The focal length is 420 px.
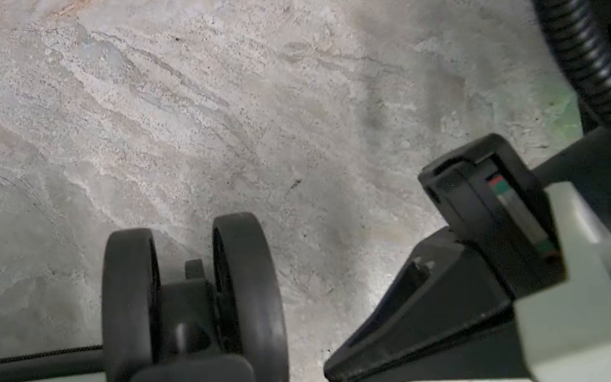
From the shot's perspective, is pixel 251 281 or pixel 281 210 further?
pixel 281 210

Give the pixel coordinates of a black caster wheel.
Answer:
[191, 299]

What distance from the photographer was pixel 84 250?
11.33 inches

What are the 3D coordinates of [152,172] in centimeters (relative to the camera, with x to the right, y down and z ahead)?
(-11.9, -1.3, 30.9)

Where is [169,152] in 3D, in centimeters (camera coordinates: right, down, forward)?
(-10.7, -2.8, 31.5)

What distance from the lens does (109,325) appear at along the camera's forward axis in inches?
4.21

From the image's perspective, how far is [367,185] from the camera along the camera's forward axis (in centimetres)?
33.8

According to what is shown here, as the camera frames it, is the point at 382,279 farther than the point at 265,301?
Yes

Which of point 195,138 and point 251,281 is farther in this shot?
point 195,138

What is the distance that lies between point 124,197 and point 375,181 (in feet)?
0.632

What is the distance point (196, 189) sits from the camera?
313 mm

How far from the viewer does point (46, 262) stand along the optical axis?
0.281m

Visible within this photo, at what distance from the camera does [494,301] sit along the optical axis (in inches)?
6.83

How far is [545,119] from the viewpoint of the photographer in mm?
374

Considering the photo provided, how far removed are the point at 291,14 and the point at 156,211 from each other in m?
0.191

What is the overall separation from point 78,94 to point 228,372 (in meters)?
0.289

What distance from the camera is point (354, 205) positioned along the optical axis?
13.13 inches

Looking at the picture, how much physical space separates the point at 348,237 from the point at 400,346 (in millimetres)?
144
